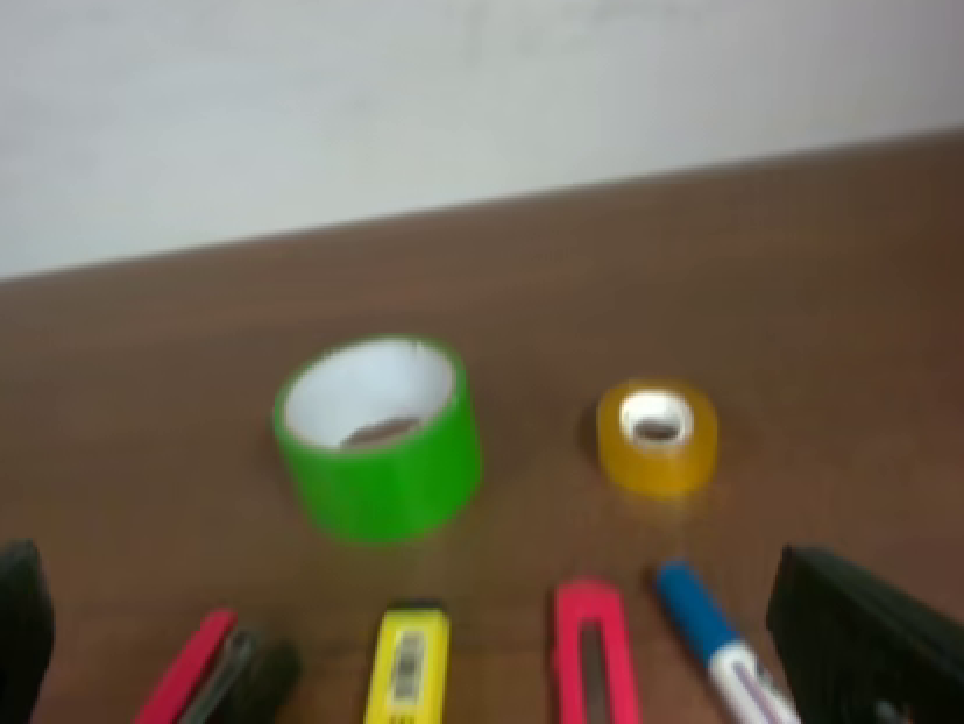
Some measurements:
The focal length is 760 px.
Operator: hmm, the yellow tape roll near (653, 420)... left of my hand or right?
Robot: right
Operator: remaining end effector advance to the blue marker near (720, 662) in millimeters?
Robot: 101 mm
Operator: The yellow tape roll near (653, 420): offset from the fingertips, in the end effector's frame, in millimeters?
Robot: right by 107 mm, then down by 123 mm, then forward by 224 mm
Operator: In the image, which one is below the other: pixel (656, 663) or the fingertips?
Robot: pixel (656, 663)
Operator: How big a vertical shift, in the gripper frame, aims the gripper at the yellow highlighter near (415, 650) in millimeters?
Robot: down by 149 mm
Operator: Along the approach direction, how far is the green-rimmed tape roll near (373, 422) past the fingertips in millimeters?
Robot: 264 mm
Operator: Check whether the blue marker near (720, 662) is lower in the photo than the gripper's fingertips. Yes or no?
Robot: yes
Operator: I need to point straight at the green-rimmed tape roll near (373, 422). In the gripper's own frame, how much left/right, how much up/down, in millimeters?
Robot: left by 25 mm, then down by 151 mm
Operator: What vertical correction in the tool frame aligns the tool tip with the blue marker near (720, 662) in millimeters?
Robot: down by 135 mm
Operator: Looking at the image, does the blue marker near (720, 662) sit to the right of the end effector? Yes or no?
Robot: yes
